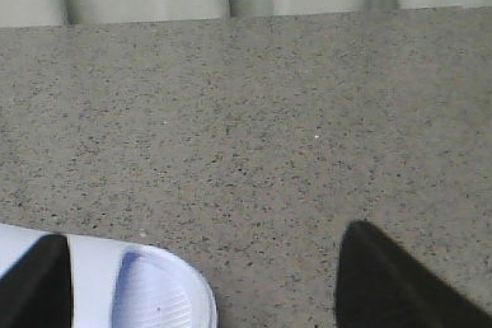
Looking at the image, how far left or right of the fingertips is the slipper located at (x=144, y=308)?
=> left by 0.03 m
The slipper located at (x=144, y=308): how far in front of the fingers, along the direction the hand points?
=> 0.17 m
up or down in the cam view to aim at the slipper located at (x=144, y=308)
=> down
